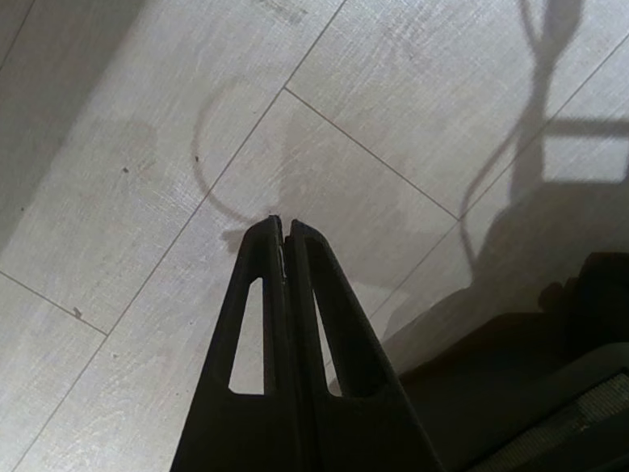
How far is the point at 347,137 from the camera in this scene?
1.443 ft

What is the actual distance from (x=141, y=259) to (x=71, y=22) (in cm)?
19.7

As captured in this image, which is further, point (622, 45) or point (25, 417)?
point (25, 417)

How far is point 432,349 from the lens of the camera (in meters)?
0.52

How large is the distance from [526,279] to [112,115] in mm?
388

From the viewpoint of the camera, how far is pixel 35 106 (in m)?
0.40

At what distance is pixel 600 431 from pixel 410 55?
11.19 inches

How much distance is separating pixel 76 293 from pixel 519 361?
1.301 feet

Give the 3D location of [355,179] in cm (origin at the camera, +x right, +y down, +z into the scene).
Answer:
(3.1, -4.7, 45.3)

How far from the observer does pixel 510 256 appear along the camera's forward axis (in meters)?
0.50

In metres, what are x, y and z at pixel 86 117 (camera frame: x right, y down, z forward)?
(-0.183, -0.096, 0.404)

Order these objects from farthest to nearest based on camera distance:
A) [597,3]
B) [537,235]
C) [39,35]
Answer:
[537,235], [597,3], [39,35]

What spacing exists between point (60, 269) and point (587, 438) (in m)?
0.41

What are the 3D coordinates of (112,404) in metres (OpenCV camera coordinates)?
(-0.204, 0.169, 0.499)

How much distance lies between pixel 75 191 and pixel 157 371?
189mm

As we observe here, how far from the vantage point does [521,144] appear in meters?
0.46

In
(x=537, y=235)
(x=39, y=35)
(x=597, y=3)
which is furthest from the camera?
(x=537, y=235)

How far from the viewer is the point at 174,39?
39.4 centimetres

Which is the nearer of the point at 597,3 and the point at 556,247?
the point at 597,3

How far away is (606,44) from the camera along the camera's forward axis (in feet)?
1.45

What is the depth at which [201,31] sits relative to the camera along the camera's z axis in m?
0.40

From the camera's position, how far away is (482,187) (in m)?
0.47

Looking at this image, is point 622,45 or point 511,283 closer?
point 622,45
